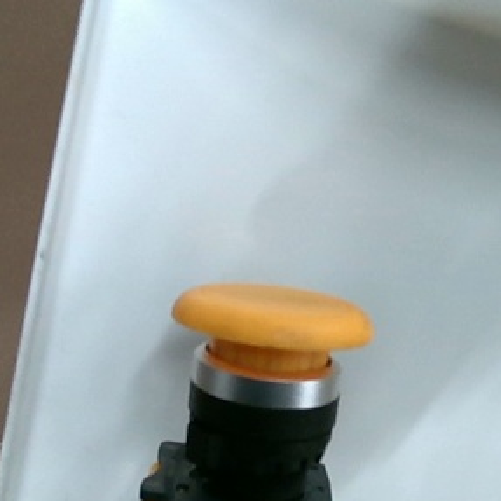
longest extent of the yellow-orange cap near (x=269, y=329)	0.038m
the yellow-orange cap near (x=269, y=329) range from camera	0.126m
